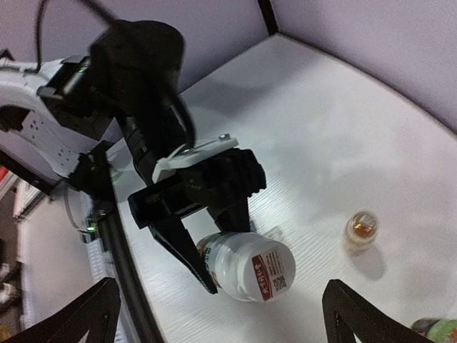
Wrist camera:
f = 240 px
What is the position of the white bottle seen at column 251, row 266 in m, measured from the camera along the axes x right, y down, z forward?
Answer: (0.017, 0.055, 0.135)
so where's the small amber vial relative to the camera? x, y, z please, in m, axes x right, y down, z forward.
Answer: (0.174, 0.076, 0.267)
